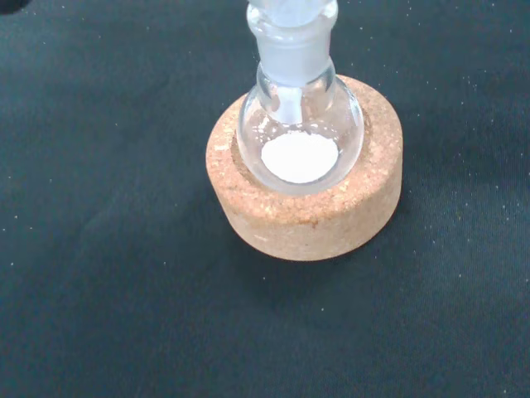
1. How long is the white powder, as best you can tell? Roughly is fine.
29 millimeters
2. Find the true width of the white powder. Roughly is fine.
19 millimeters
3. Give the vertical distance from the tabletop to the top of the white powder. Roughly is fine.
39 millimeters
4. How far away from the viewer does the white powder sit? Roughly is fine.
194 millimeters
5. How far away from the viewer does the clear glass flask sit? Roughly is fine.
189 millimeters
